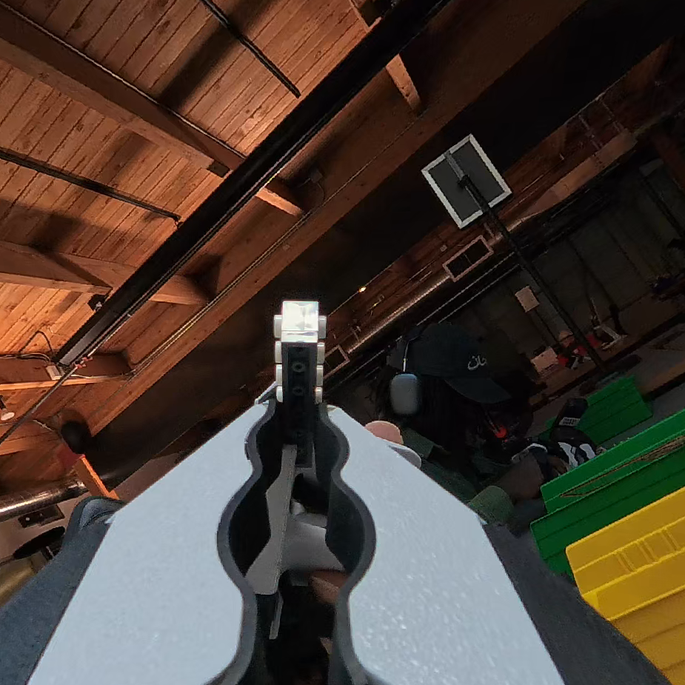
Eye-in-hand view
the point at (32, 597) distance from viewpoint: 0.07 m
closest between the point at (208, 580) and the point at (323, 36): the point at (208, 580)
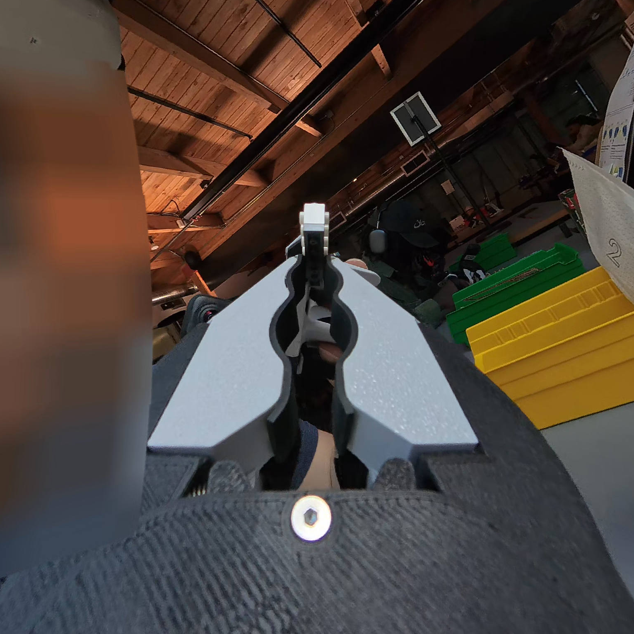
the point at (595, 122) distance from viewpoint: 3.49 m
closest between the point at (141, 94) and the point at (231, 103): the point at (141, 94)
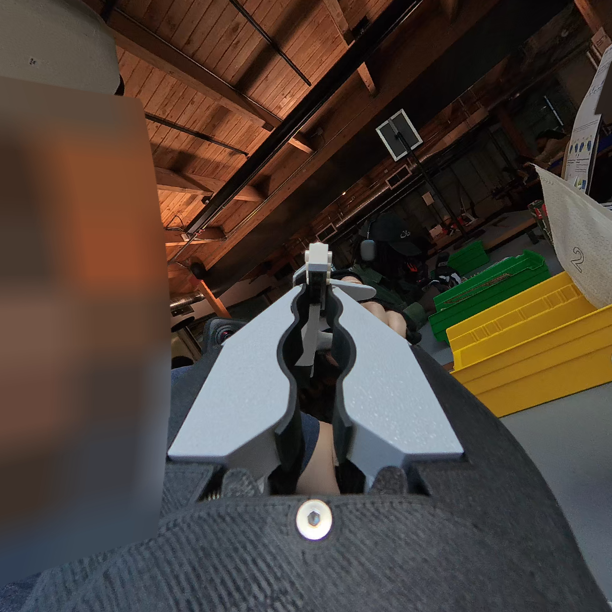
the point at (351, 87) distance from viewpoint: 4.49 m
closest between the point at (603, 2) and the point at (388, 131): the point at (388, 131)
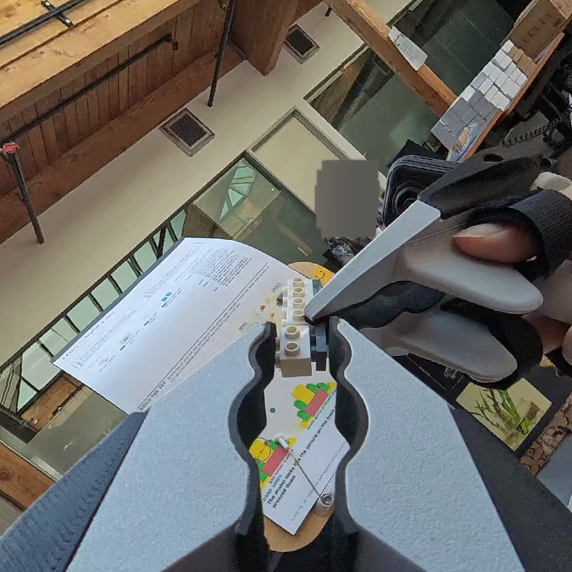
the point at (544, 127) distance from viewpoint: 3.47 m
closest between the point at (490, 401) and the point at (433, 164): the point at (433, 164)
